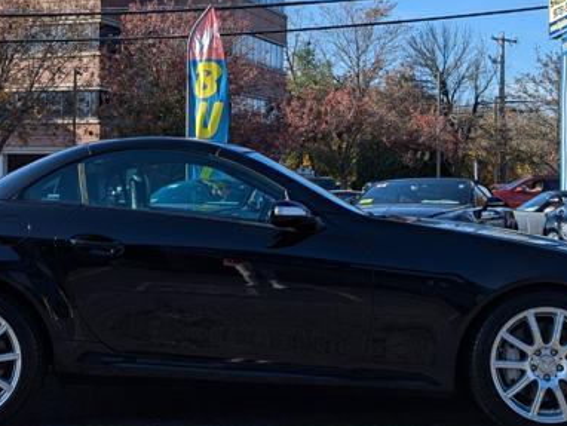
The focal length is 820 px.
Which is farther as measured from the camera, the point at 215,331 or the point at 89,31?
the point at 89,31

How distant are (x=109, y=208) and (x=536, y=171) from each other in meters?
49.2

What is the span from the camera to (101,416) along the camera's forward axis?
15.6 ft

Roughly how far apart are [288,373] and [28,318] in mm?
1400

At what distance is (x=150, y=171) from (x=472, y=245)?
1.79m

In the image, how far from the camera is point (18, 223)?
434 centimetres

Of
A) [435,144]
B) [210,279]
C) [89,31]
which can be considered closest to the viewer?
[210,279]

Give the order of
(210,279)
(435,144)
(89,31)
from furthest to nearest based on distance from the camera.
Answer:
(435,144), (89,31), (210,279)

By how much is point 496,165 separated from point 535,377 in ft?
165

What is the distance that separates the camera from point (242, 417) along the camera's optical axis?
15.7 feet

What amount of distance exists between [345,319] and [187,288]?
32.7 inches

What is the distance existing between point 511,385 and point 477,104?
54.8 m

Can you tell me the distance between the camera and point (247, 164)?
457 cm

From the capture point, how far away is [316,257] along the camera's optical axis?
429 cm

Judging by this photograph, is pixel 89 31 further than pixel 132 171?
Yes

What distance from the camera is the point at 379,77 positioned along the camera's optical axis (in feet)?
161

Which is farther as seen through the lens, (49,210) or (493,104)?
(493,104)

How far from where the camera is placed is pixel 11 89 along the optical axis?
3686cm

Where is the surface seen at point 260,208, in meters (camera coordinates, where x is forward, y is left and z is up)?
(4.46, 0.13, 0.02)

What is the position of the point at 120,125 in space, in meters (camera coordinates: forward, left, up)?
(36.38, 7.25, 3.91)

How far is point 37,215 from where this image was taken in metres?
4.37

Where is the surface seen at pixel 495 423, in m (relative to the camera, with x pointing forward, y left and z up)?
(4.49, -1.13, -1.13)

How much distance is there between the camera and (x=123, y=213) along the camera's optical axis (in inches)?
173
